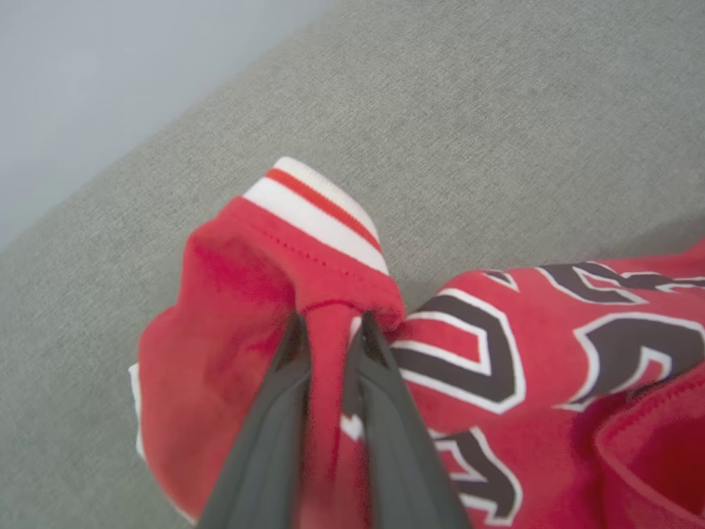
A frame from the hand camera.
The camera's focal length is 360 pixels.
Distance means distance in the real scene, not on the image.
[INFO] the spot at (148, 198) to the spot at (438, 49) straight line: 23.0 cm
[INFO] the spot at (148, 198) distance from lens: 23.6 cm
[INFO] the spot at (449, 29) to the spot at (36, 310) dist: 34.4 cm
